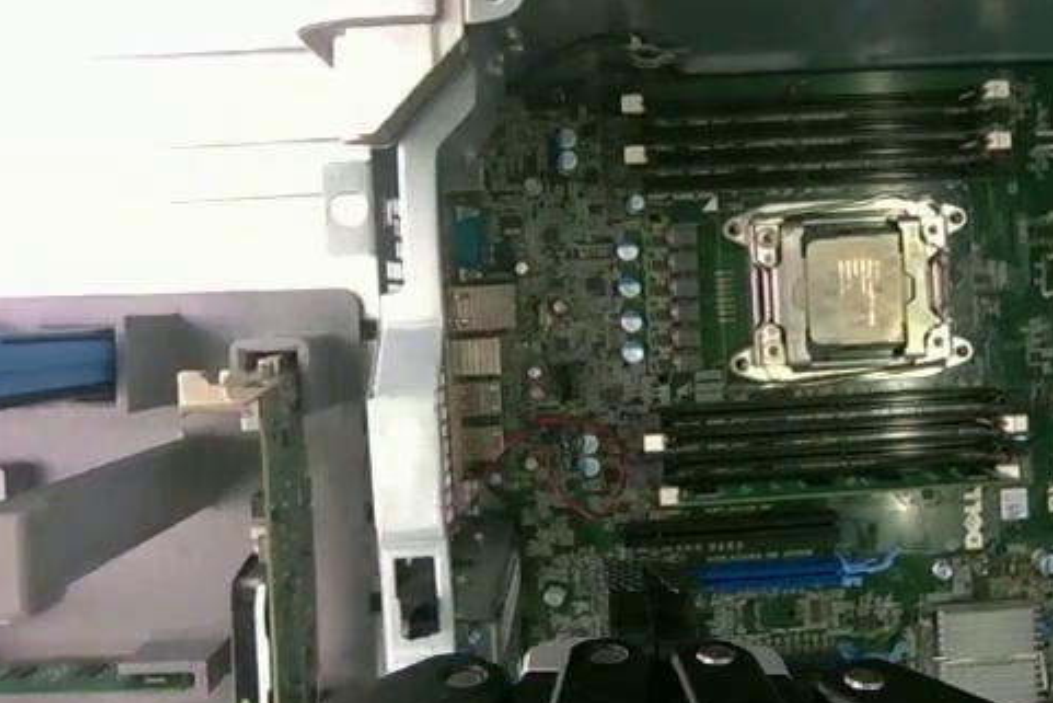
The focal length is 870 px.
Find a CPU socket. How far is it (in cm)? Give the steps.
Pixel: (850, 270)
Edge pixels: (844, 201), (853, 378)
Size in the image = sqrt((853 - 844)^2 + (378 - 201)^2) = 177 px
Physical size: about 7.3 cm
Distance from the camera = focal length * physical size / size in the image = 870 * 7.3 / 177 = 35.9 cm
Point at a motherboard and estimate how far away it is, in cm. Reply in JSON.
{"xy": [771, 314], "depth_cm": 35.4}
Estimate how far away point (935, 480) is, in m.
0.348
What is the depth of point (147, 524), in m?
0.305
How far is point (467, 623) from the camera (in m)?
0.248
